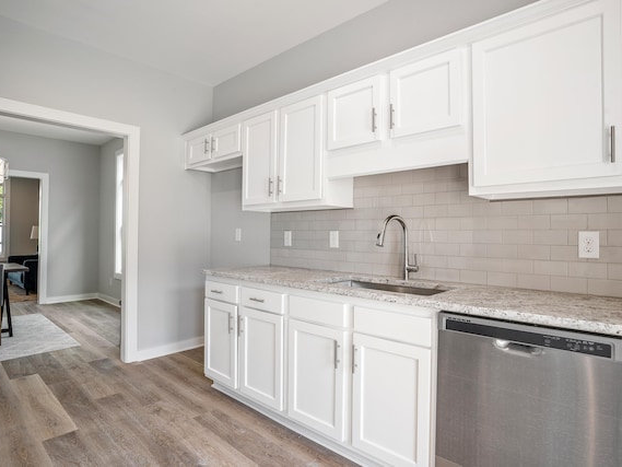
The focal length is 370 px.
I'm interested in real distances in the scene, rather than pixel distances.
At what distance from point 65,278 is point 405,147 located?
675 cm

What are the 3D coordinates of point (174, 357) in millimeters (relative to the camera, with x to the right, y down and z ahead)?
(-1325, 1201, 3668)

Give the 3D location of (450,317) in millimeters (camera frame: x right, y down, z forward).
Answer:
(578, 347, 1514)

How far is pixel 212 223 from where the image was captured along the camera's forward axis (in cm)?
410

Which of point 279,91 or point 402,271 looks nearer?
point 402,271

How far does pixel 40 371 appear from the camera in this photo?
10.9 ft

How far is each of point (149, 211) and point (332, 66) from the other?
2170 millimetres

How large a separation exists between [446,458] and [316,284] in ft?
3.29

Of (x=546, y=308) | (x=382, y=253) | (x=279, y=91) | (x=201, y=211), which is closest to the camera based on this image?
(x=546, y=308)

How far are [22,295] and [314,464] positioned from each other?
728 cm

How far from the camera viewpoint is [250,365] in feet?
8.12

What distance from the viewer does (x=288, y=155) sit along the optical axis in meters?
2.65

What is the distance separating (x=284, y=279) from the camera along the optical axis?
2279 millimetres

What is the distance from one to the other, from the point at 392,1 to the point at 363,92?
2.68 feet

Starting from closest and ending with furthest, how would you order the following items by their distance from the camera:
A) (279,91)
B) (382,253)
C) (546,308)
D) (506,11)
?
(546,308)
(506,11)
(382,253)
(279,91)

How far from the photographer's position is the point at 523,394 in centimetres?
133

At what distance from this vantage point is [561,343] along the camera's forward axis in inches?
49.1

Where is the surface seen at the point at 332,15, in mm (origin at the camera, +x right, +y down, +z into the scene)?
(161, -1584, 2703)

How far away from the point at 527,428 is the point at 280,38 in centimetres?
307

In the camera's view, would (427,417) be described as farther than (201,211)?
No

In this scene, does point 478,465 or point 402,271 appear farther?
point 402,271

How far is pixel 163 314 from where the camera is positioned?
374 centimetres

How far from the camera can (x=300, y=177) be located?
2579mm
